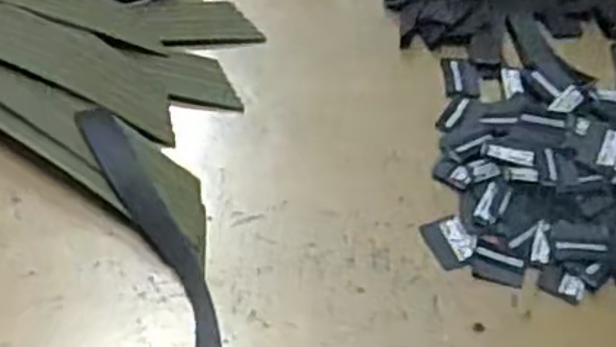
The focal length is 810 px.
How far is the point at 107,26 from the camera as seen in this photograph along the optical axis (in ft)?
1.417

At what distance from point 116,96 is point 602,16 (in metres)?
0.275

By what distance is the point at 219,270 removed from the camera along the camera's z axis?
0.381 m

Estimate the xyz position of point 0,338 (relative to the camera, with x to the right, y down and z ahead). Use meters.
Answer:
(-0.137, 0.075, 0.348)

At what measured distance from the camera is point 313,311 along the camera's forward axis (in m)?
0.377

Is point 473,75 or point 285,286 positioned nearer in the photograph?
point 285,286

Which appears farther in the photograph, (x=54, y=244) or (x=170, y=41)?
(x=170, y=41)

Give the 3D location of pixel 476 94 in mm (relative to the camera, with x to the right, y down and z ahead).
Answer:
(86, -42, 452)

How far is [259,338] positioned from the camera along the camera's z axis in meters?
0.365

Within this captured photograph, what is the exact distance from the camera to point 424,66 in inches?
18.16

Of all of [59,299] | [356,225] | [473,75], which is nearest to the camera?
[59,299]

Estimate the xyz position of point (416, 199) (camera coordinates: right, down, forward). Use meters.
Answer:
(0.051, 0.012, 0.415)

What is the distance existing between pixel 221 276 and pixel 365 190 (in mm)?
86

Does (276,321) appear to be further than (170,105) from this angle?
No

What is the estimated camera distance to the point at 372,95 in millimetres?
446

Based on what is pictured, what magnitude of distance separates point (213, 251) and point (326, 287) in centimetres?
5.5

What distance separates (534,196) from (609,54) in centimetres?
11.6

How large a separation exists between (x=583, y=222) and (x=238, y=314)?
168 millimetres

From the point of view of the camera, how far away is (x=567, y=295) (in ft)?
1.303

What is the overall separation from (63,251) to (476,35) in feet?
0.832

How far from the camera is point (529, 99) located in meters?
0.448

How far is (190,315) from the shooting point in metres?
0.364

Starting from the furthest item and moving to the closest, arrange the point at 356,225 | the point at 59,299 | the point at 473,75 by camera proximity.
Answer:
the point at 473,75 → the point at 356,225 → the point at 59,299
